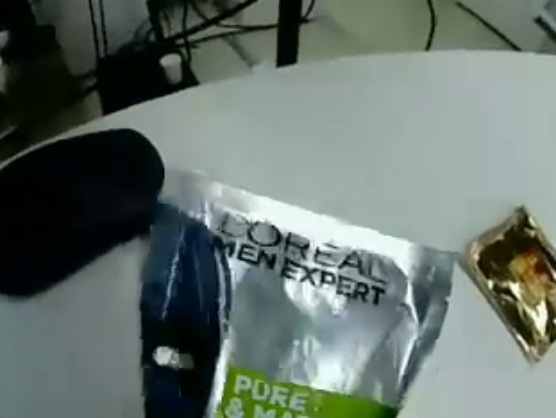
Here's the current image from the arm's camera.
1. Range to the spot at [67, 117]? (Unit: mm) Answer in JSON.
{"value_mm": 1270}
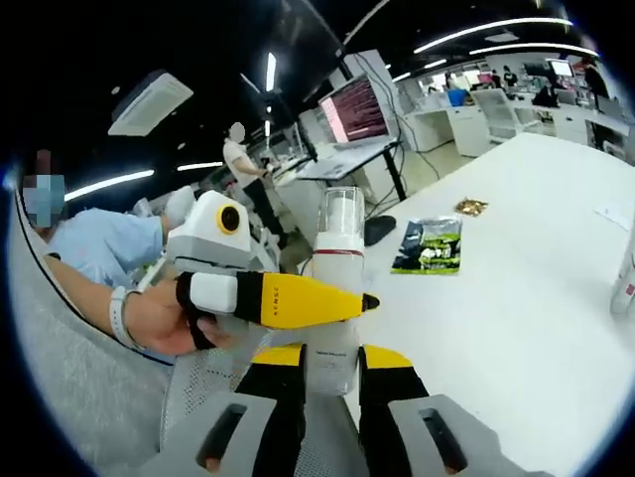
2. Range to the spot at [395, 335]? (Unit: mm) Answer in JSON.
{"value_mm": 244}
